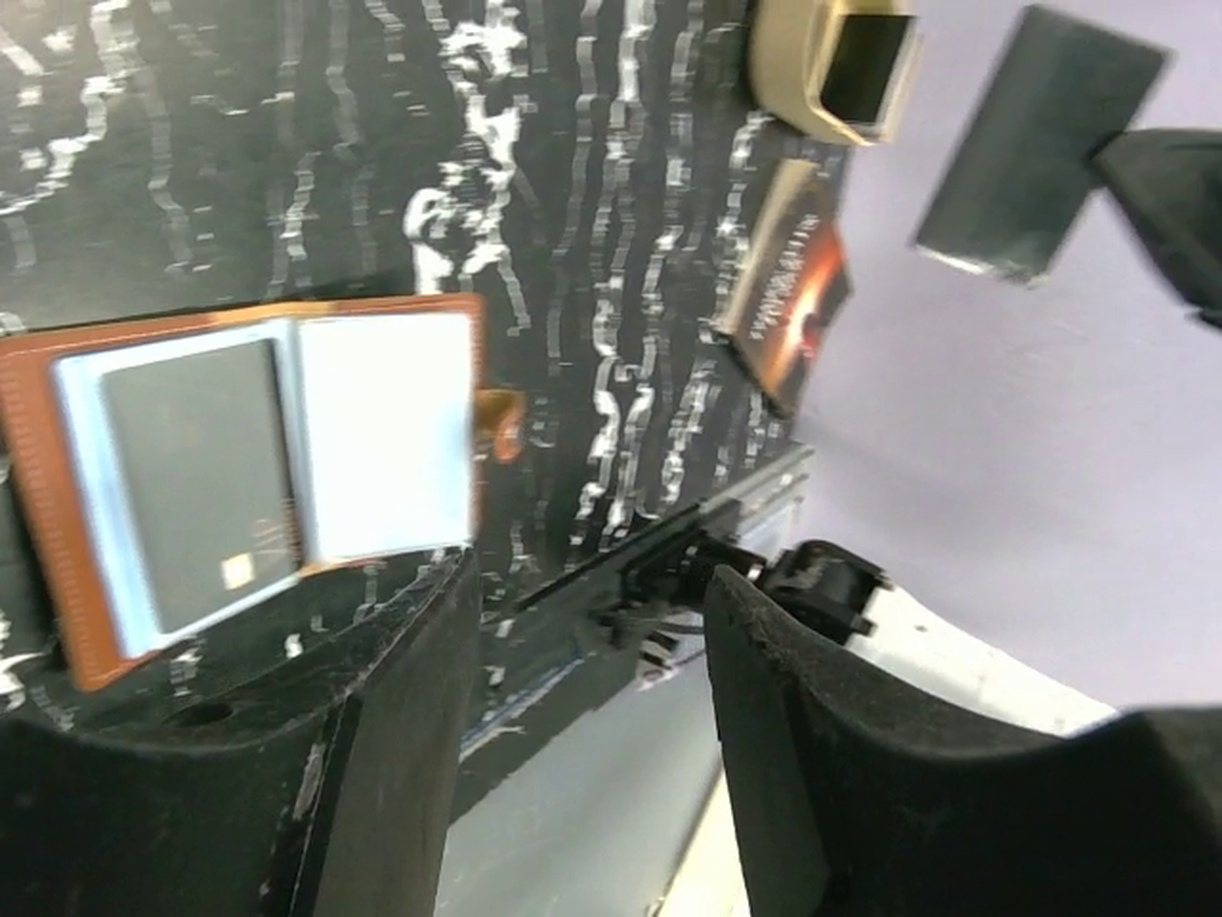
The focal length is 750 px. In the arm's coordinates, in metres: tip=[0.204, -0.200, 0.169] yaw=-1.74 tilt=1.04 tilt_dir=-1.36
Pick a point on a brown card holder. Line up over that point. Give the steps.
Brown card holder: at (35, 428)
Spot straight below the gripper: (177, 391)
Gap right in the image ≈ -0.035 m
Gap up in the image ≈ 0.002 m
Image right, in the arm's axes = (cos(yaw), sin(yaw)) = (cos(-1.74), sin(-1.74)) = (-0.168, -0.986)
Image up, in the arm's axes = (-sin(yaw), cos(yaw)) = (0.986, -0.168)
Move = gap right × image right + gap up × image up = -0.035 × (-0.168, -0.986) + 0.002 × (0.986, -0.168) = (0.008, 0.034) m
Target = tip + move = (0.204, -0.200) + (0.008, 0.034) = (0.212, -0.166) m
Length of the move = √(0.008² + 0.034²) = 0.035 m
Lined up before moving (within 0.02 m)? 0.035 ≥ 0.02, so no
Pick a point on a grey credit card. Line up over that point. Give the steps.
Grey credit card: at (1072, 81)
Spot straight below the gripper: (177, 391)
Gap right in the image ≈ 0.232 m
Gap up in the image ≈ 0.074 m
Image right, in the arm's axes = (cos(yaw), sin(yaw)) = (cos(-1.74), sin(-1.74)) = (-0.168, -0.986)
Image up, in the arm's axes = (-sin(yaw), cos(yaw)) = (0.986, -0.168)
Move = gap right × image right + gap up × image up = 0.232 × (-0.168, -0.986) + 0.074 × (0.986, -0.168) = (0.034, -0.241) m
Target = tip + move = (0.204, -0.200) + (0.034, -0.241) = (0.238, -0.441) m
Length of the move = √(0.034² + (-0.241)²) = 0.243 m
Lined up before moving (within 0.02 m)? 0.243 ≥ 0.02, so no
